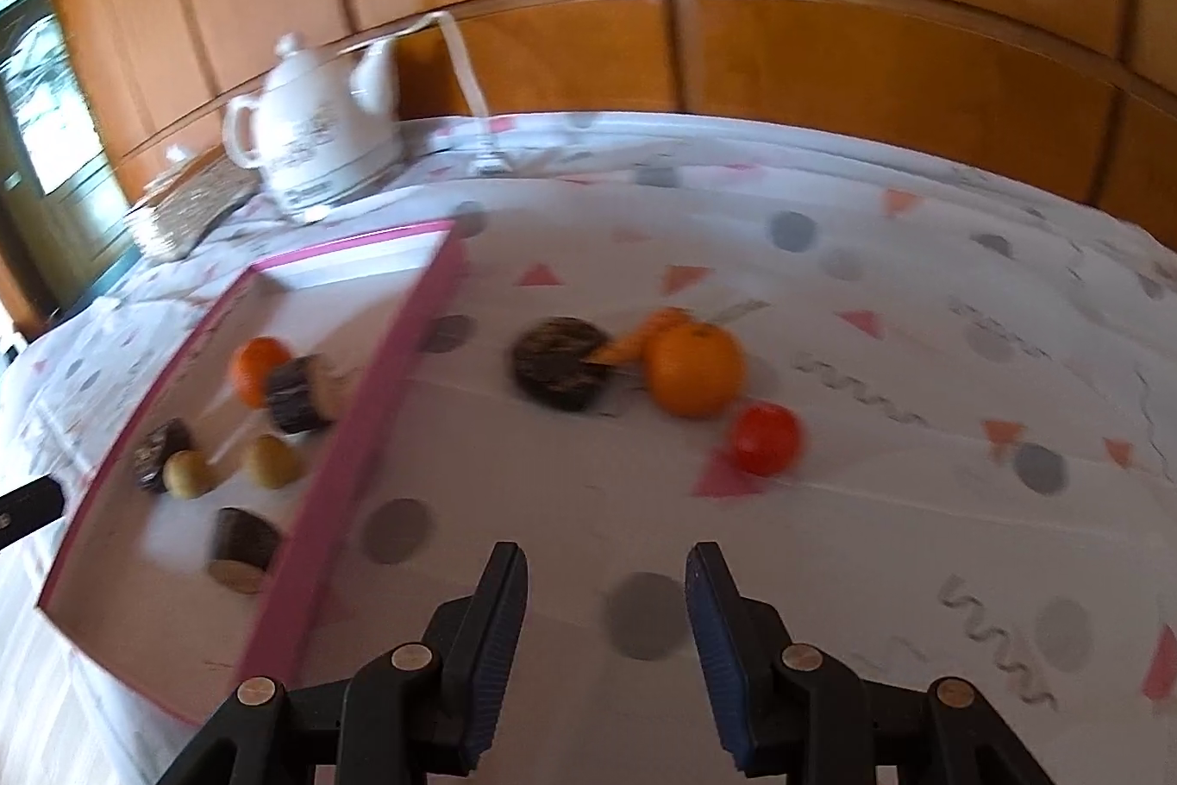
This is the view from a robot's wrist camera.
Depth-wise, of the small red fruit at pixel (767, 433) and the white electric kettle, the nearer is the small red fruit.
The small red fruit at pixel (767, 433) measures 0.028 m across.
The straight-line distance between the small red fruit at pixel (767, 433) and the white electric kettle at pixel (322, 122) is 0.471 m.
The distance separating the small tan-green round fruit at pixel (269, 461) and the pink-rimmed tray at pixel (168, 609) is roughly 0.093 m.
